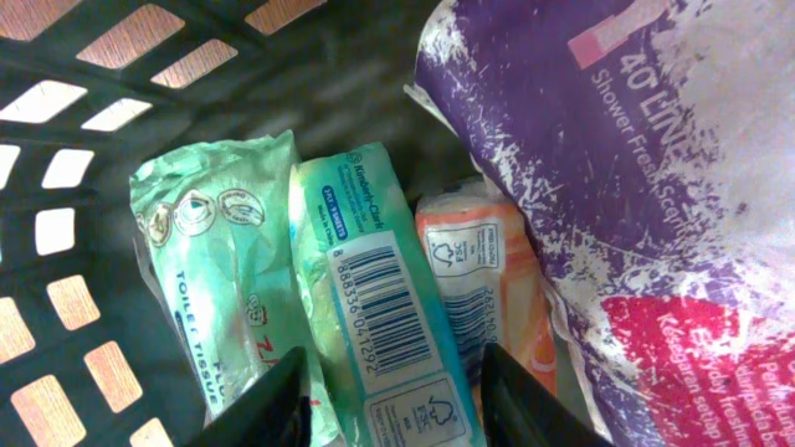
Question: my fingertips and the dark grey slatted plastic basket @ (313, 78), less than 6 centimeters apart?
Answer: no

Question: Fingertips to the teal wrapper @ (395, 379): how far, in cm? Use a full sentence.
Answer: The separation between the fingertips and the teal wrapper @ (395, 379) measures 1.0 centimeters.

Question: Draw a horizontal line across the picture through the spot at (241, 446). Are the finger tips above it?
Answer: Yes.

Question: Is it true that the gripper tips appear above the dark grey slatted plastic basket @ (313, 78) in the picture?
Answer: No.

